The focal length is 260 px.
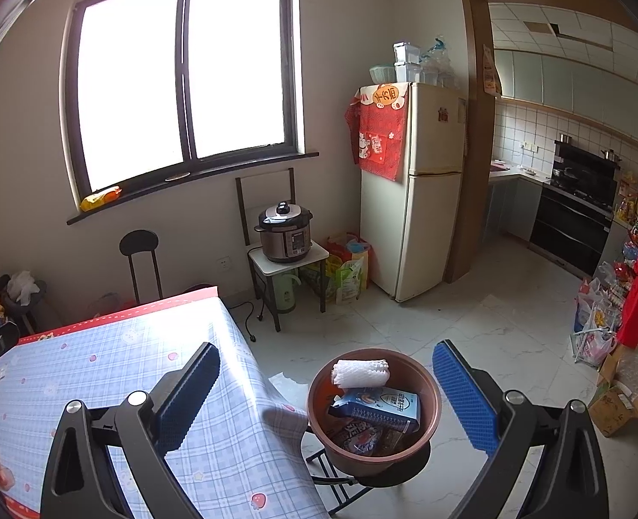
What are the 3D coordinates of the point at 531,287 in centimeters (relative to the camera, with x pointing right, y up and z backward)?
(185.4, -22.9, -174.9)

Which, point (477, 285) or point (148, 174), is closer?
point (148, 174)

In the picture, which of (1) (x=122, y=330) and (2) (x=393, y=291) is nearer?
(1) (x=122, y=330)

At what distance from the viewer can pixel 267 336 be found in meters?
1.532

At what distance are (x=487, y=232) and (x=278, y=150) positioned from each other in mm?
2131

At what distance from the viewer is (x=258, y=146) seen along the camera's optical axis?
5.153 feet

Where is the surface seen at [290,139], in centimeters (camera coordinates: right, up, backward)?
(-19.6, 81.3, -164.9)

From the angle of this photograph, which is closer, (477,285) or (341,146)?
(341,146)

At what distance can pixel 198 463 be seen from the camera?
300 mm

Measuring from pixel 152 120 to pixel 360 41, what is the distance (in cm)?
144.4

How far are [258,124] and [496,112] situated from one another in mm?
3134

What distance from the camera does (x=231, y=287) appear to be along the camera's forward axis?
1.727 meters

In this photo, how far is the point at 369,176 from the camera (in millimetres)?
1599

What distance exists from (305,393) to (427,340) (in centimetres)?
77.4

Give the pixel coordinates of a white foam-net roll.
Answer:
[359, 372]

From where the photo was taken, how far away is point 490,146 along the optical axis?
1462 millimetres

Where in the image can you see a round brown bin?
[427,415]

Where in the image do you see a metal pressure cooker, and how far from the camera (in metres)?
(285, 233), 1.308 metres

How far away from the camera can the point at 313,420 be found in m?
0.408

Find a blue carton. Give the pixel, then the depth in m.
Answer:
(376, 407), 0.427 m

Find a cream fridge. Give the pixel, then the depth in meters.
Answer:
(414, 222), 1.430 meters

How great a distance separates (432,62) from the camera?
3.515 ft
